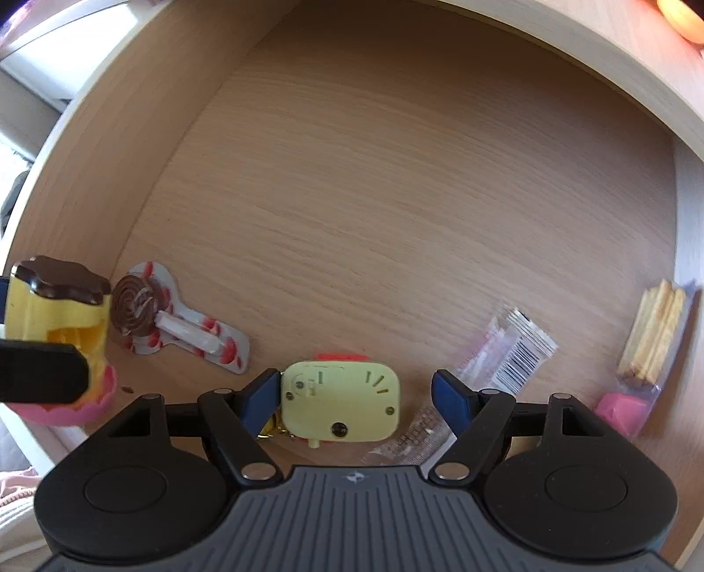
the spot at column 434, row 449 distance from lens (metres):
0.140
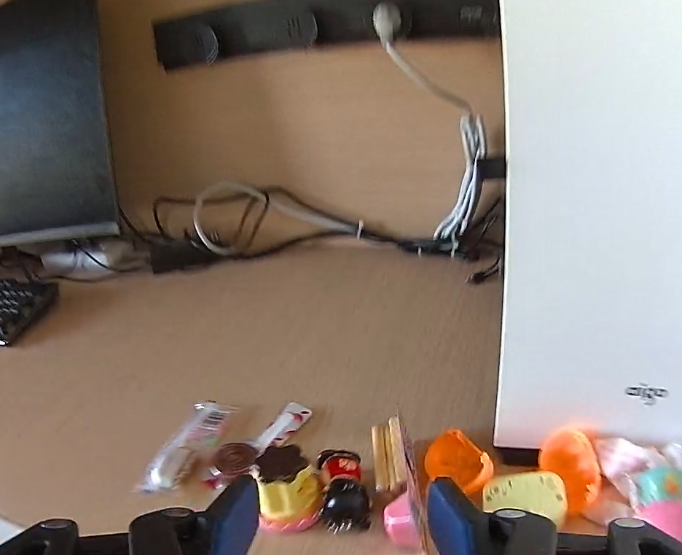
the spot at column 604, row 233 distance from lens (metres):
0.309
